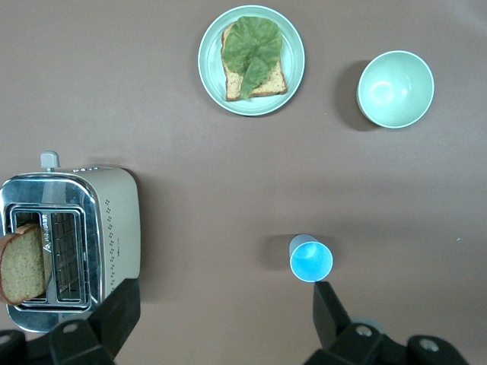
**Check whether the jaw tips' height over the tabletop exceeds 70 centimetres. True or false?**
False.

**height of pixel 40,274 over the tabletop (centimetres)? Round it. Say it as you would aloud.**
Seventeen centimetres.

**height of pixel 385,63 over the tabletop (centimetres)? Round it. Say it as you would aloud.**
Three centimetres.

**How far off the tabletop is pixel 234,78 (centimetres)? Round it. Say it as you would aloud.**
Two centimetres.

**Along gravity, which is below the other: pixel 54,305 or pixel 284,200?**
Pixel 284,200.

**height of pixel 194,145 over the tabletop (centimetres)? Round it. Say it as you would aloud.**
Zero centimetres.

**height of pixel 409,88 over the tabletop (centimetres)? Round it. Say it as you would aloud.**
Two centimetres.

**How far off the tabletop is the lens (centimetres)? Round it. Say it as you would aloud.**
Fifty-nine centimetres.

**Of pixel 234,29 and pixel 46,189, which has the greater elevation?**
Pixel 46,189.

